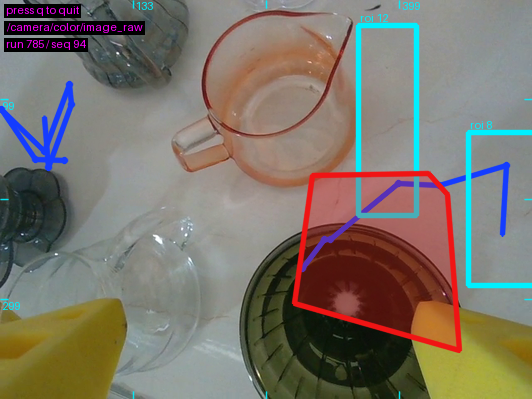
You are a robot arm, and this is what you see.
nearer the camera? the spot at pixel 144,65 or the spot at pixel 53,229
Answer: The spot at pixel 144,65.
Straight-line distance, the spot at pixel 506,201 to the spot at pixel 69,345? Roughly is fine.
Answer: ~25 centimetres
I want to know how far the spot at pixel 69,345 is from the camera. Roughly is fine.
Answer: About 7 centimetres.
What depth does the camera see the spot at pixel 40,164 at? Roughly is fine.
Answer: Approximately 32 centimetres.
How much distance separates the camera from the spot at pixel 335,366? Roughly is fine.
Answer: The spot at pixel 335,366 sits about 19 centimetres away.
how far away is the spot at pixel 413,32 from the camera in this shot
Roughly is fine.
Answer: It's about 25 centimetres away.
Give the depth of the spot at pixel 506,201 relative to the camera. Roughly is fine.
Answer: The depth is 22 centimetres.
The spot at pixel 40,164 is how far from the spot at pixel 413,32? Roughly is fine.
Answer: Estimated: 36 centimetres.
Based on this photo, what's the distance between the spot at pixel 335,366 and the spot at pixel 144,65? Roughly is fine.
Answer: 23 centimetres or so.
